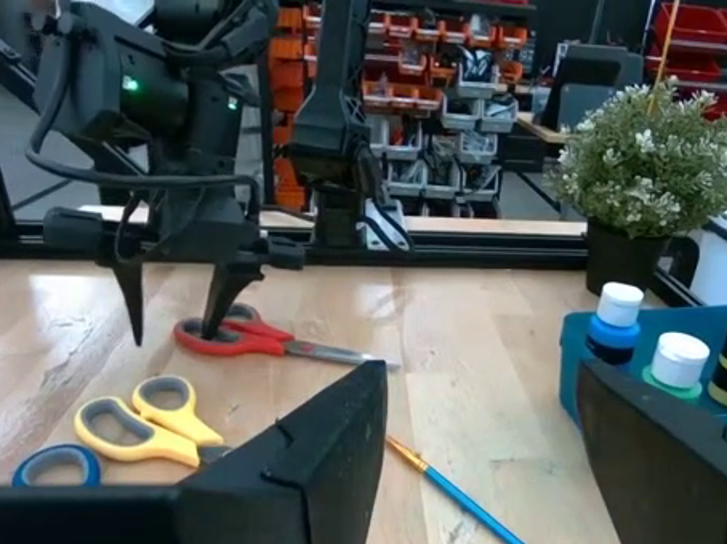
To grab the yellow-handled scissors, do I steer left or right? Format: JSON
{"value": "left"}
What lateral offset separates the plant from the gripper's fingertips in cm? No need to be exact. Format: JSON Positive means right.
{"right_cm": 19}
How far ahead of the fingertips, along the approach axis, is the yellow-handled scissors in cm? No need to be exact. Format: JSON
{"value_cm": 18}
